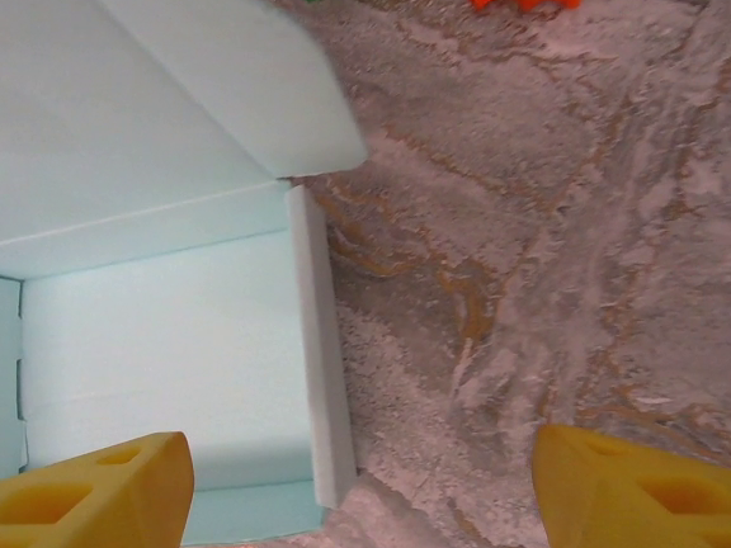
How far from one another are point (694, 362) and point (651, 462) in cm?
11.5

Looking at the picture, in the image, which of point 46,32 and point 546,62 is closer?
point 46,32

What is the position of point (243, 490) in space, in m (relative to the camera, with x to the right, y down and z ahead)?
(-0.046, 0.082, 0.187)

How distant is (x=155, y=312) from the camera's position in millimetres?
208

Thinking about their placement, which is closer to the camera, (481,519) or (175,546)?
(175,546)

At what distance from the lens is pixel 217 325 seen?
202 millimetres

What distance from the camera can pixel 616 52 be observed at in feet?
0.625

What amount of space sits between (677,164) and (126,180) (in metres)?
0.188

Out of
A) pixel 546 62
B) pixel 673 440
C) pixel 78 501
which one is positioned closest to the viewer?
pixel 78 501

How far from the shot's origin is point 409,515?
177 millimetres

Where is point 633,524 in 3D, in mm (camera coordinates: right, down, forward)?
(34, 32, 63)

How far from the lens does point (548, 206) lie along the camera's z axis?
0.610 ft

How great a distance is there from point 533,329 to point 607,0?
5.28 inches

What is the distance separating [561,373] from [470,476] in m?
0.048

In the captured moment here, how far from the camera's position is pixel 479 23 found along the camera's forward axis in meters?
0.204

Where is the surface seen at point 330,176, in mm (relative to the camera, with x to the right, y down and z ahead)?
(-15, -40, 205)

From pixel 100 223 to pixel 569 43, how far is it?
191 mm

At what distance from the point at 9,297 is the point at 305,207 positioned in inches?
6.12

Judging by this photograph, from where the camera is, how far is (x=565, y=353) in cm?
17.6

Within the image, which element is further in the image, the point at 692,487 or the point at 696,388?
the point at 696,388

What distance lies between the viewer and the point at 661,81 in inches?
7.30

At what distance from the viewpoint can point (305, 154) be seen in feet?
0.446

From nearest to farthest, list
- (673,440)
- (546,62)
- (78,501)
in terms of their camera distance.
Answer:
(78,501)
(673,440)
(546,62)
